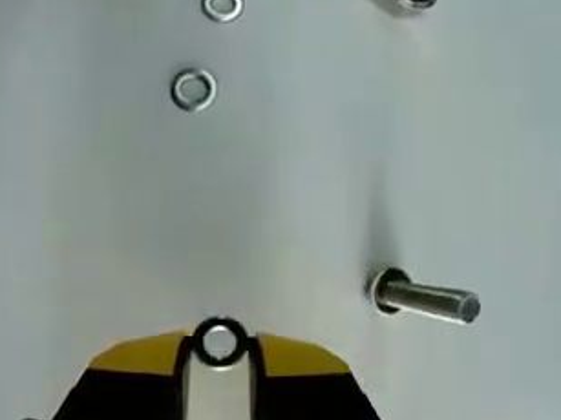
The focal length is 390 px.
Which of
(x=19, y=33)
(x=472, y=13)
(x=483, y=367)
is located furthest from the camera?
(x=472, y=13)

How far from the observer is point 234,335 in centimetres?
12.5

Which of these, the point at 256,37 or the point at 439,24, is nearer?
the point at 256,37

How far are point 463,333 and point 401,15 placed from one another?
0.154 meters

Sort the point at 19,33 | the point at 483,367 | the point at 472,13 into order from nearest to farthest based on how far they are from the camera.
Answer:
the point at 19,33 < the point at 483,367 < the point at 472,13

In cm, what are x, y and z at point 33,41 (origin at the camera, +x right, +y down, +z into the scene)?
(-11.1, -7.7, 14.0)

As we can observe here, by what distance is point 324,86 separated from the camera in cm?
16.2

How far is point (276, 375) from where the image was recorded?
9.2 cm

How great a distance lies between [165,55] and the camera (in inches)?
5.92

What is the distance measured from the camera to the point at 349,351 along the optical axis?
15.2cm

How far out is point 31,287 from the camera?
0.431ft

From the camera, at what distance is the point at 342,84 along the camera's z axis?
0.536 feet

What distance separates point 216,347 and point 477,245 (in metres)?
0.126

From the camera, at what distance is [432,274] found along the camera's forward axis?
0.533 ft

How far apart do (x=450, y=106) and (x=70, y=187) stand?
17.6 centimetres

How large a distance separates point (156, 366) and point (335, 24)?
0.519 ft

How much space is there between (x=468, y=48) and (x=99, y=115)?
18.9 centimetres

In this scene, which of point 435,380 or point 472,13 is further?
point 472,13

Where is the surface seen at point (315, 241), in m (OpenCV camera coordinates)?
(0.014, 0.013, 0.154)

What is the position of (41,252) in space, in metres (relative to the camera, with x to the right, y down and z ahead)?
(-0.094, 0.019, 0.133)

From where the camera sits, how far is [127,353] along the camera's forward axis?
88 millimetres

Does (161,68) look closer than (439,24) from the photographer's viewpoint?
Yes

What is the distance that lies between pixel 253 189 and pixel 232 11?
0.081m
